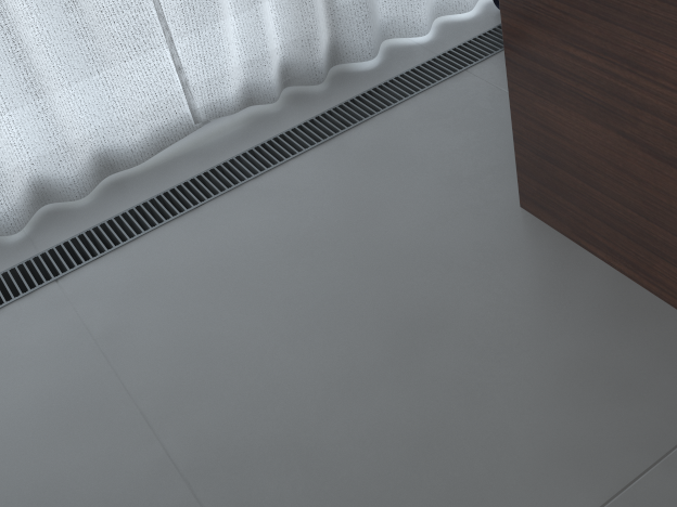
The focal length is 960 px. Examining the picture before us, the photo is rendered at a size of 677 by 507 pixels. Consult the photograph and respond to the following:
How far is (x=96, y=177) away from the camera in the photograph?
2.17 metres

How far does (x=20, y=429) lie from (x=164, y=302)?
0.33 m

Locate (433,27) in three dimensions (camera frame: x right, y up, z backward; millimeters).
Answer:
(251, 598, -2487)

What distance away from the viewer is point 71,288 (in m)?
1.94

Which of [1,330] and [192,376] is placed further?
[1,330]

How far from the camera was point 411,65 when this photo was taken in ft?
7.73

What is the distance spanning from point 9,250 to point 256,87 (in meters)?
0.66

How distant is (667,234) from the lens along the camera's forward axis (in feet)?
4.93

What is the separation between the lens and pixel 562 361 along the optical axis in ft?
5.10

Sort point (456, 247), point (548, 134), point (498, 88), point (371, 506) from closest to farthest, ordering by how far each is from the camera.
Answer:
point (371, 506) < point (548, 134) < point (456, 247) < point (498, 88)

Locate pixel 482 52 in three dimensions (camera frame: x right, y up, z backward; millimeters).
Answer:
(359, 502, -2346)

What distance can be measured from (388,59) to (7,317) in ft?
3.60

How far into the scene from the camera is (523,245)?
5.84 feet

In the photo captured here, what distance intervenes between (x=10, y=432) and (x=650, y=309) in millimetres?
1093

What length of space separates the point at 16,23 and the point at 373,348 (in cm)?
96

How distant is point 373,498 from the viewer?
1.43 metres

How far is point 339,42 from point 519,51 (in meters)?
0.84

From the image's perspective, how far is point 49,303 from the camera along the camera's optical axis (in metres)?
1.92

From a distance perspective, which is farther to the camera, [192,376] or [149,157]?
[149,157]

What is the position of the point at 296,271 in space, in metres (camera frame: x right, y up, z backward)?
(-0.08, -0.03, -1.85)

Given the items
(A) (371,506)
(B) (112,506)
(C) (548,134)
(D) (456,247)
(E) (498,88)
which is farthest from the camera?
(E) (498,88)

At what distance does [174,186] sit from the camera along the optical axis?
214cm

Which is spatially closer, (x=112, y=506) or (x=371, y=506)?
(x=371, y=506)
